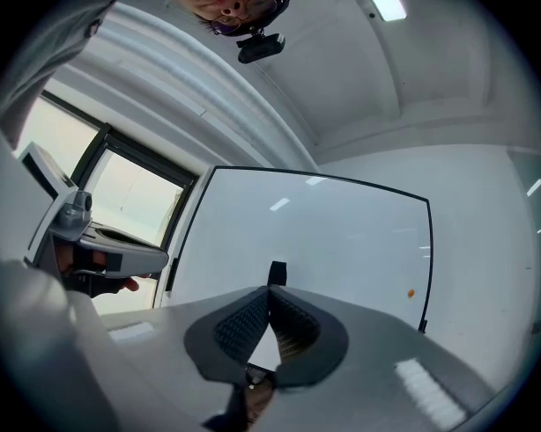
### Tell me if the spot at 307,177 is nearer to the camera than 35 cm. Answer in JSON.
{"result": false}

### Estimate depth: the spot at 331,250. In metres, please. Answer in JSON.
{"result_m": 0.490}

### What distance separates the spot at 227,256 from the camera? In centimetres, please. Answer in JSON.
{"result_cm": 56.7}

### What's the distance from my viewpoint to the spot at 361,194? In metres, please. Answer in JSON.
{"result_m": 0.542}

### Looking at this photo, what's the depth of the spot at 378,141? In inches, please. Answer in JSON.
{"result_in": 44.9}

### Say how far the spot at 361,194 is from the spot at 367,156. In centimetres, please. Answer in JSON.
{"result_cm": 106.2}

